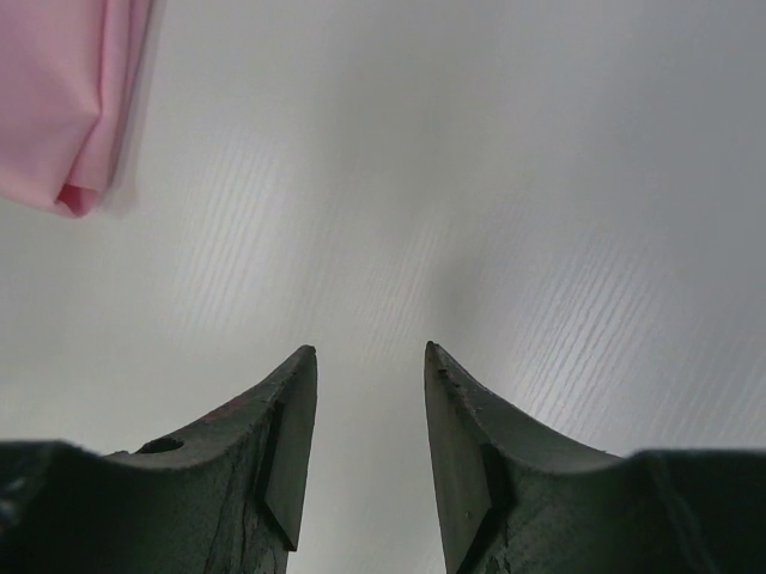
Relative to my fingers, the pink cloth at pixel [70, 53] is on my left.
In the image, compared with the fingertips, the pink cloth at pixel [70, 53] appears higher.
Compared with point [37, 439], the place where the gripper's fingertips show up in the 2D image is higher.
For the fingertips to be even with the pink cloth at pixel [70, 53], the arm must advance 20.6 centimetres.
